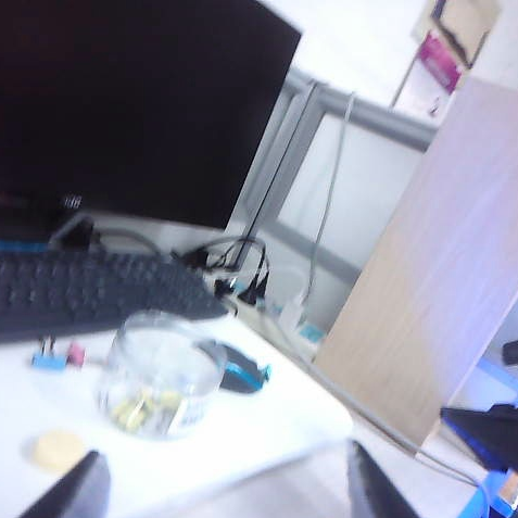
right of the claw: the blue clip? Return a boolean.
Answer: false
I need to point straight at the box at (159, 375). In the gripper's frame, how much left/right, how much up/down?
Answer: Move 8.3 centimetres to the left and 18.5 centimetres down.
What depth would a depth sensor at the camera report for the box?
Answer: It's about 38.6 centimetres away.
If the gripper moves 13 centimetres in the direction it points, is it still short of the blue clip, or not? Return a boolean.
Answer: true
